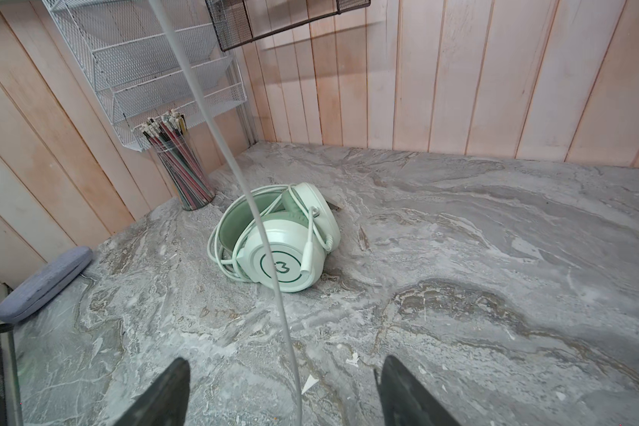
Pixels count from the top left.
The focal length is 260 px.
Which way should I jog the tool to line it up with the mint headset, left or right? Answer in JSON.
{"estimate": "right"}
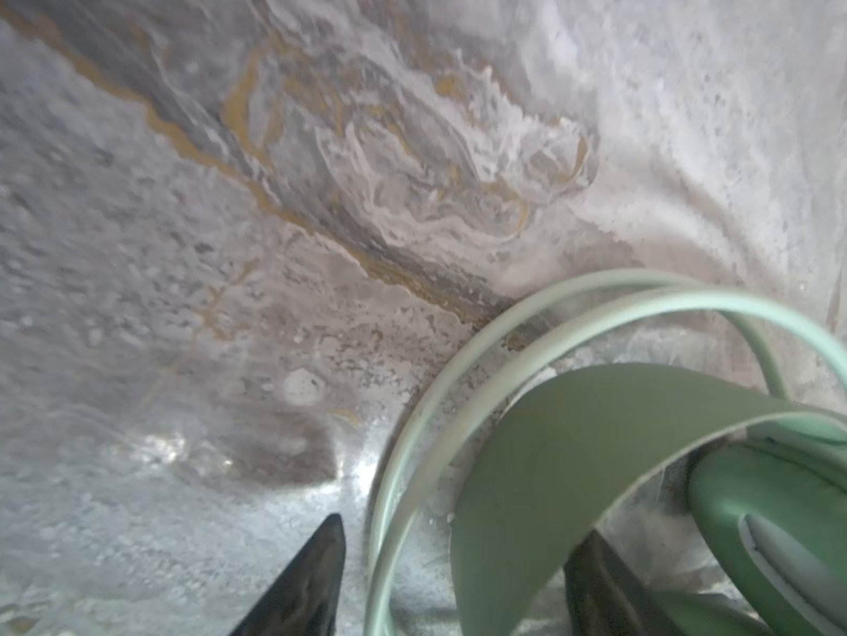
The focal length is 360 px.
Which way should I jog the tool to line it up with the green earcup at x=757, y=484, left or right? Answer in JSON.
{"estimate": "right"}
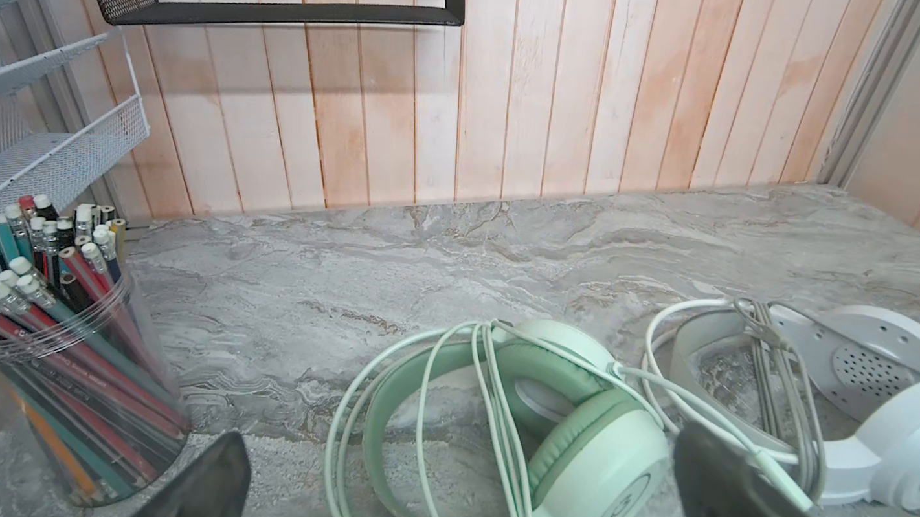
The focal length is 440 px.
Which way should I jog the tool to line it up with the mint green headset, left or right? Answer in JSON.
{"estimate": "right"}
